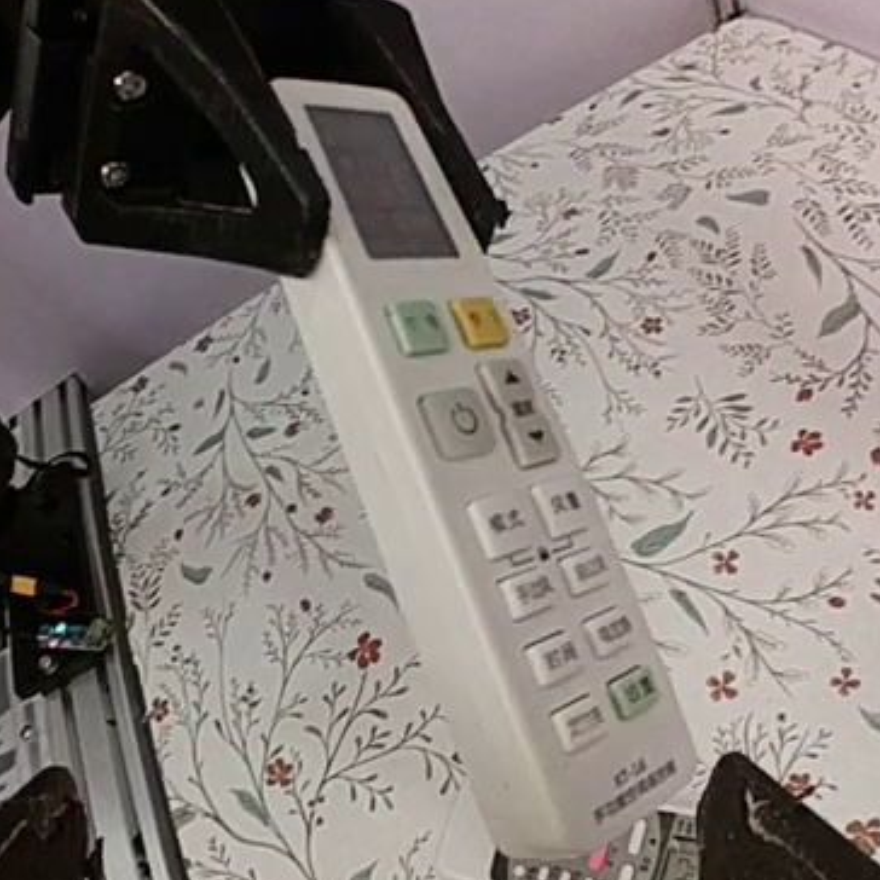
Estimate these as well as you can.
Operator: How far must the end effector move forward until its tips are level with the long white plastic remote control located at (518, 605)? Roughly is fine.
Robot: Around 3 centimeters
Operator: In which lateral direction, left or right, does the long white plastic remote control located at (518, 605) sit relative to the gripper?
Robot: Right
